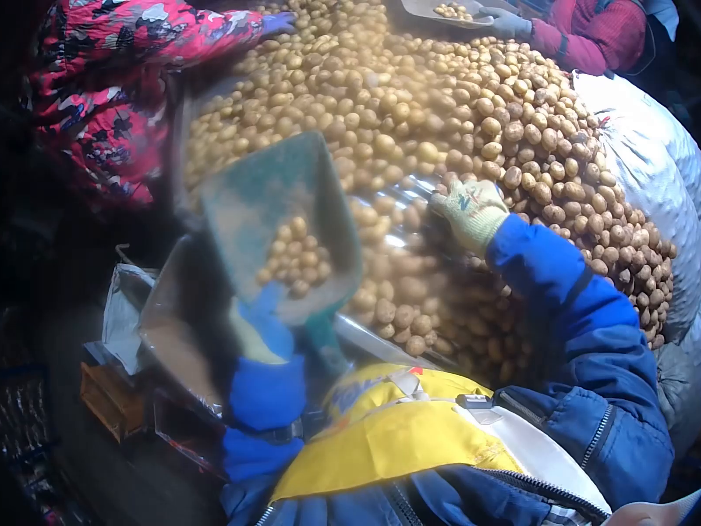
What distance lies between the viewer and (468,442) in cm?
14.0

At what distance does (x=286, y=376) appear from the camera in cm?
30.9

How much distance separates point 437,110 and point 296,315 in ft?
1.344

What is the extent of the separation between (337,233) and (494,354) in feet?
1.093

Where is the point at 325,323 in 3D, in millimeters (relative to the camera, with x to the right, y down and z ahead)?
(-33, 80, 351)

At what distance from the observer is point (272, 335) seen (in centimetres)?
31.6

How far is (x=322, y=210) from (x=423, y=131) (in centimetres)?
23.8

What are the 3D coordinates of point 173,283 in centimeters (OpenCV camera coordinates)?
(-36.2, 4.2, 46.4)

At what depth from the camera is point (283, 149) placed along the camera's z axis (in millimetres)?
336

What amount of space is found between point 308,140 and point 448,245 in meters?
0.283

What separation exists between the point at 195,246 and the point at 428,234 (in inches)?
16.97

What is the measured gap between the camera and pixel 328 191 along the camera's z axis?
0.358 meters

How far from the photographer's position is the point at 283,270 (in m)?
0.391

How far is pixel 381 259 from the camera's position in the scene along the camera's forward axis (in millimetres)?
433

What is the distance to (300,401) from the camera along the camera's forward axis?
1.051 feet

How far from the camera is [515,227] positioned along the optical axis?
0.292 metres

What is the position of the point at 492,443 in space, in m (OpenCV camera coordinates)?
(0.094, 0.122, 0.132)
